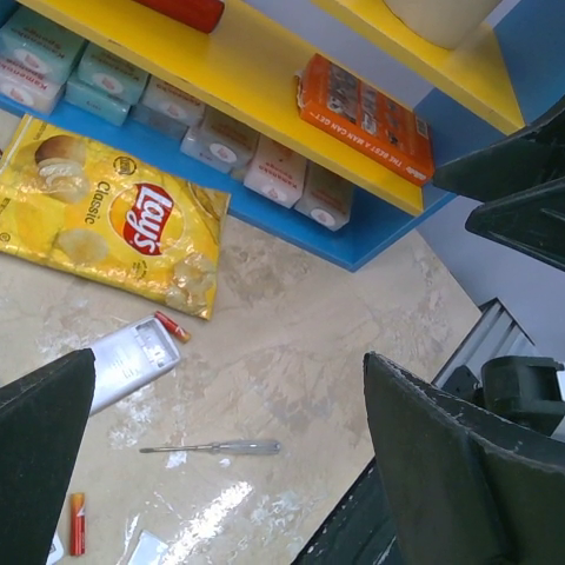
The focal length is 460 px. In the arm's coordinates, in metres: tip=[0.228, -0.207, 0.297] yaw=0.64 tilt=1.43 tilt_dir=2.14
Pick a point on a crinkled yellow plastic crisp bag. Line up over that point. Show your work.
Crinkled yellow plastic crisp bag: pixel (68, 203)
Going straight down, the gripper lands at: (82, 490)
Offset right in the image ~ -0.066 m
Offset up in the image ~ 0.263 m
Image right, in the arm's axes = (cos(yaw), sin(yaw)) = (cos(0.64), sin(0.64)) = (0.802, 0.597)
Image up, in the arm's axes = (-sin(yaw), cos(yaw)) = (-0.597, 0.802)
Move = offset right * image right + offset up * image up = -0.066 * (0.802, 0.597) + 0.263 * (-0.597, 0.802) = (-0.210, 0.172) m
New position = tip + move = (0.228, -0.207) + (-0.210, 0.172) = (0.018, -0.035) m
Distance to move = sqrt((-0.210)**2 + 0.172**2) = 0.271 m
Lined up before moving (within 0.02 m)? 0.271 >= 0.02, so no
